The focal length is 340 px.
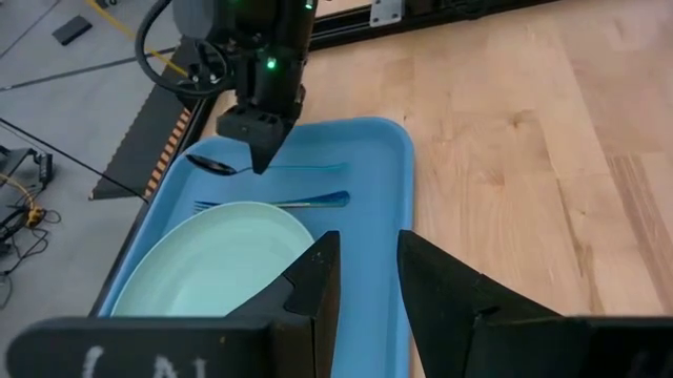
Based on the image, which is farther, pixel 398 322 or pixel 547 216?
pixel 547 216

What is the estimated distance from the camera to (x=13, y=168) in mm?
2575

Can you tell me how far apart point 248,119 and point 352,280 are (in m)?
0.19

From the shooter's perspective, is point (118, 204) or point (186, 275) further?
point (118, 204)

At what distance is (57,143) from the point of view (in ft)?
8.69

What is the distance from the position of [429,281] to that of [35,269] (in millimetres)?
2637

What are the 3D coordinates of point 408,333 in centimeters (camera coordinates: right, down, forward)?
(5.8, 11.9, 28.6)

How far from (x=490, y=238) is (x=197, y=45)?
0.33 m

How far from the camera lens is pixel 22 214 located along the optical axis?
2293mm

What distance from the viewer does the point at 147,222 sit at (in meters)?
0.45

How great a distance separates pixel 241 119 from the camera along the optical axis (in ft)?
1.00

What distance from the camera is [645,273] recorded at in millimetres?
270

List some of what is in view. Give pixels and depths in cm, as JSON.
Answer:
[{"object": "blue fork", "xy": [330, 200], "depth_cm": 40.5}]

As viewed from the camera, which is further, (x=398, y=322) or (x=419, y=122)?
(x=419, y=122)

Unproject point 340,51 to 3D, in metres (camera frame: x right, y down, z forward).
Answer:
(0.001, -0.234, 0.564)

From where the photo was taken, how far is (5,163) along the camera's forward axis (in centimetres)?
263.3

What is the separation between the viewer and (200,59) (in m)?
0.33

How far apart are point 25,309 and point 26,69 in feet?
10.90
